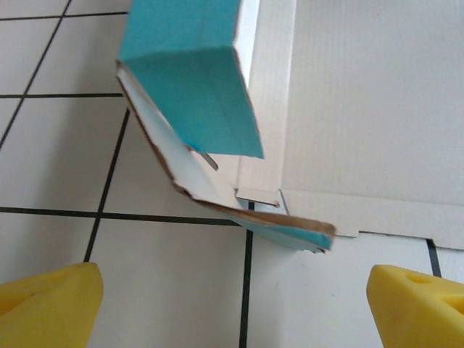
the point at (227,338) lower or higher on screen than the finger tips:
lower
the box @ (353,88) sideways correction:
8.6 cm right
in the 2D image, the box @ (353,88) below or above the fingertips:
above
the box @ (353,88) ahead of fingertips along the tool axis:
14.3 cm
